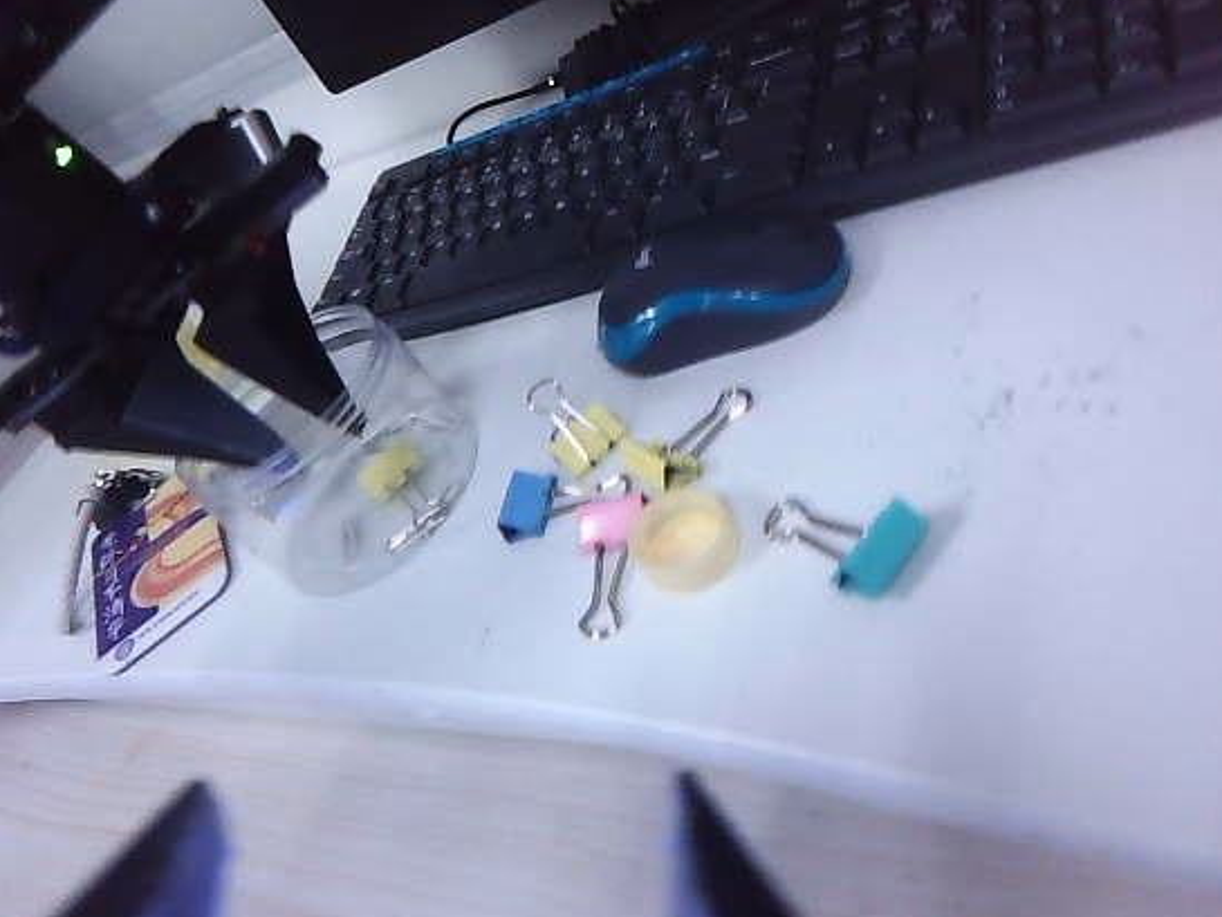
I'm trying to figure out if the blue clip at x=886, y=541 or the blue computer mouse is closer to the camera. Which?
blue clip
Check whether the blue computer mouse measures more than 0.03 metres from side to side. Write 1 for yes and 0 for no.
1
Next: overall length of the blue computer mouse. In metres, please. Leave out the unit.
0.093
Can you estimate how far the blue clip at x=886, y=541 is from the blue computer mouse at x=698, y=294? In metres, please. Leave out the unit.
0.124
